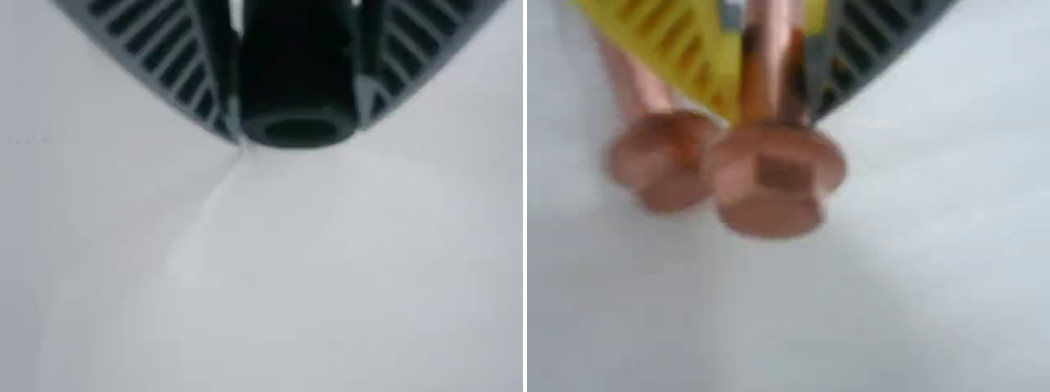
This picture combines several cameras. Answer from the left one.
Along the camera's viewing axis, the surface at (520, 298) is 9 inches out.
